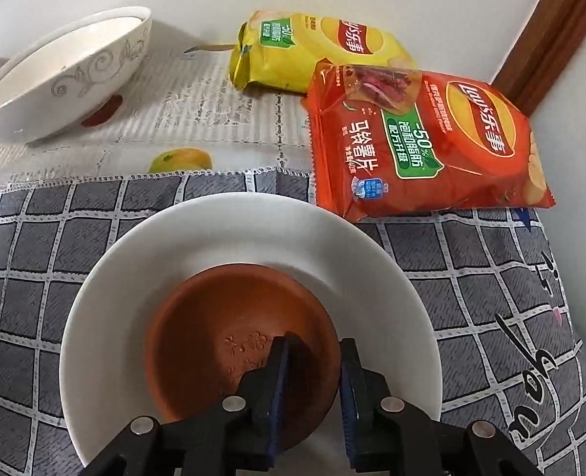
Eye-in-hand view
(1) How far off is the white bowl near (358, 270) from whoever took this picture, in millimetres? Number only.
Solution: 104
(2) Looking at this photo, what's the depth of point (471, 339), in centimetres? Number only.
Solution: 14.2
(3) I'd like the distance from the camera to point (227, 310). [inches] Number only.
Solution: 4.3
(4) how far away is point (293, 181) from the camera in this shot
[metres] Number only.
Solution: 0.178
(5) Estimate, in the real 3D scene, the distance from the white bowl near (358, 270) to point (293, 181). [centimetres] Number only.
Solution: 8.9
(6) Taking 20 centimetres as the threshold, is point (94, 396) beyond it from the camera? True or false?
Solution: false
